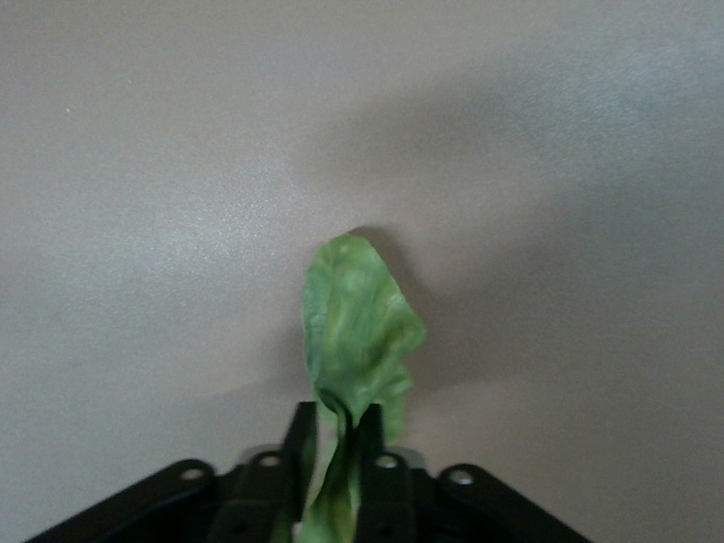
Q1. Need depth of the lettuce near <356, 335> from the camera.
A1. 15.6 cm

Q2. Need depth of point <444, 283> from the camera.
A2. 19.1 cm

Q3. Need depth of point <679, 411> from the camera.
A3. 20.1 cm

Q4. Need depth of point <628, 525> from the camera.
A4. 21.2 cm

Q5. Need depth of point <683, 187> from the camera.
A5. 18.2 cm

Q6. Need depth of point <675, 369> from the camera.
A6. 19.7 cm

